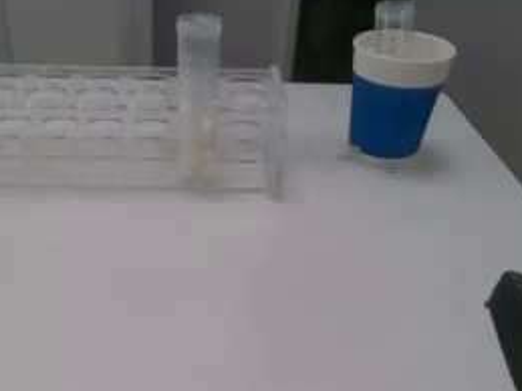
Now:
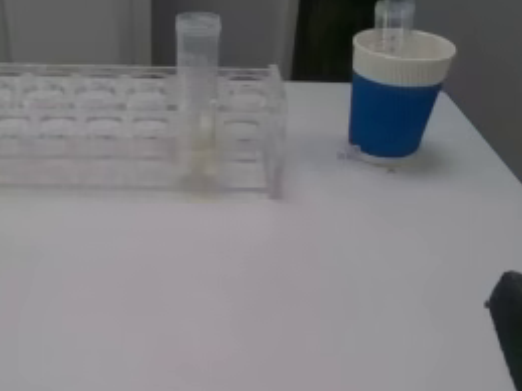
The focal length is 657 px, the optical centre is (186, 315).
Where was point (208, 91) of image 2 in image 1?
[209, 92]
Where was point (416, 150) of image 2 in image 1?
[416, 151]
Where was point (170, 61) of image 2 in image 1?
[171, 62]
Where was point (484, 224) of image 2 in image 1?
[484, 225]
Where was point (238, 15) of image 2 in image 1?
[239, 16]
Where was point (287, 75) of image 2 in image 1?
[287, 76]
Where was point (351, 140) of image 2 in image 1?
[351, 141]
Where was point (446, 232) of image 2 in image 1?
[446, 233]
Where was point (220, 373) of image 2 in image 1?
[221, 373]
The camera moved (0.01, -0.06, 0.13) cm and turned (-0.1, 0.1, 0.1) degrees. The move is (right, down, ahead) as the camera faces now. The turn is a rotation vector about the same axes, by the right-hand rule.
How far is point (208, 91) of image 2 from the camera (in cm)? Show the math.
In image 1: (209, 92)
Lens distortion: small
Corrected for the turn = (209, 92) rotated by (0.1, -0.1, -0.1) degrees = (207, 91)
Disparity in x = 207 − 208 = -1 px, too small to triangulate
Estimated depth ≈ 47.0 cm
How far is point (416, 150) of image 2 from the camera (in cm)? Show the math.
In image 1: (416, 151)
Lens distortion: small
Corrected for the turn = (416, 151) rotated by (0.1, -0.1, -0.1) degrees = (415, 149)
Disparity in x = 415 − 416 = -1 px, too small to triangulate
Estimated depth ≈ 55.0 cm
